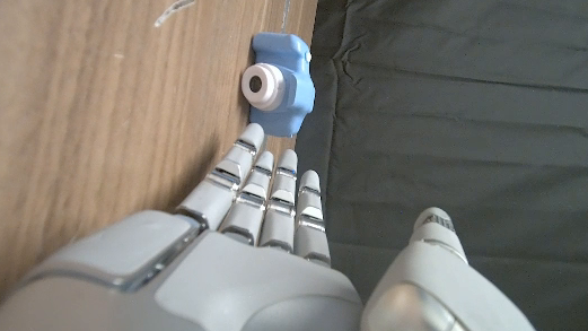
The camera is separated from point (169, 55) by one hundred forty millimetres.
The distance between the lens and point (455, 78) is six hundred seventy millimetres.
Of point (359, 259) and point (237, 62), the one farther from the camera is point (359, 259).
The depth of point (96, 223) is one hundred seven millimetres.
